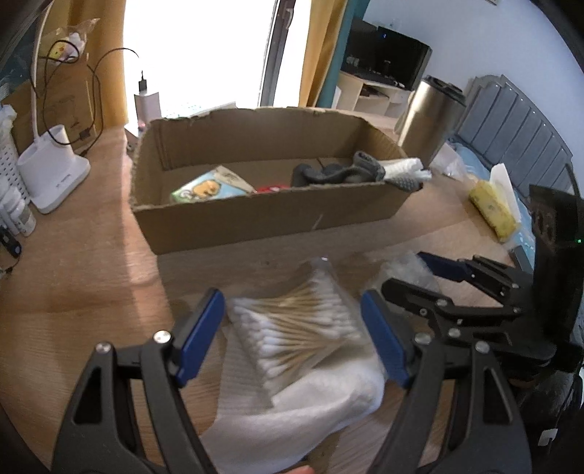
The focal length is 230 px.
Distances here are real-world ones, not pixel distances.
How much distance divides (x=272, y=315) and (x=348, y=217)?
122 millimetres

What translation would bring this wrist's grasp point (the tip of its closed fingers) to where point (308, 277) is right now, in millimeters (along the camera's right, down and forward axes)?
(16, 0, 54)

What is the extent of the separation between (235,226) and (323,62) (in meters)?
0.957

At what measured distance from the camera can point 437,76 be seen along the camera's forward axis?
1195mm

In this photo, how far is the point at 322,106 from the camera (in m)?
0.989

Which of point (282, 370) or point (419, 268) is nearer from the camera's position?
point (282, 370)

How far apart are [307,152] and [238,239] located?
0.157 metres

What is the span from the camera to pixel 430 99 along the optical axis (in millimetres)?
237

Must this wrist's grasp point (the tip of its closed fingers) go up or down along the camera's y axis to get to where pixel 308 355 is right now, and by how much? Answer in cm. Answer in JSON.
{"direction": "down", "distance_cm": 3.4}

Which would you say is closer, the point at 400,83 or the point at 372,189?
the point at 372,189

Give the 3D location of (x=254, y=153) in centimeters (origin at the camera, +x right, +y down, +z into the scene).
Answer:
(-4.2, -9.8, 25.2)

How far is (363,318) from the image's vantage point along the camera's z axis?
0.355 feet

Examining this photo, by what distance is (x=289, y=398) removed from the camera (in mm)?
88

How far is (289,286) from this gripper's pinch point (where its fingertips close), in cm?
4.6

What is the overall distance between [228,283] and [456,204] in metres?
0.376

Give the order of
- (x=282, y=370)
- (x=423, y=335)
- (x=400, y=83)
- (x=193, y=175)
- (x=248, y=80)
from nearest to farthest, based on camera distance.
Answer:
(x=423, y=335), (x=282, y=370), (x=193, y=175), (x=248, y=80), (x=400, y=83)

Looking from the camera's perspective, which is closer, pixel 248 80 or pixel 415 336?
pixel 415 336

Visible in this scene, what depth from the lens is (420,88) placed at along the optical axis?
0.809ft

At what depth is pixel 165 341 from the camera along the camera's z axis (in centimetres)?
6.8

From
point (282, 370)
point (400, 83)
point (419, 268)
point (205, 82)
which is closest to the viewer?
point (282, 370)

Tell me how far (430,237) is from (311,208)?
17.7 centimetres

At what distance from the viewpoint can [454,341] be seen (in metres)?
0.082

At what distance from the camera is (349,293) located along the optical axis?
0.588 ft

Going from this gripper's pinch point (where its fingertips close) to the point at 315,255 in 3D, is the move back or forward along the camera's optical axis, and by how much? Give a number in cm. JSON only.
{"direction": "forward", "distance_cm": 6.7}

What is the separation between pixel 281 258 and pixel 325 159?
0.165 m

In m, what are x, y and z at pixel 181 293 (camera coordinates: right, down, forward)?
(-0.083, 0.044, 0.154)

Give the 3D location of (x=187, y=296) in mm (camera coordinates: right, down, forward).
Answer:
(-78, 46, 154)
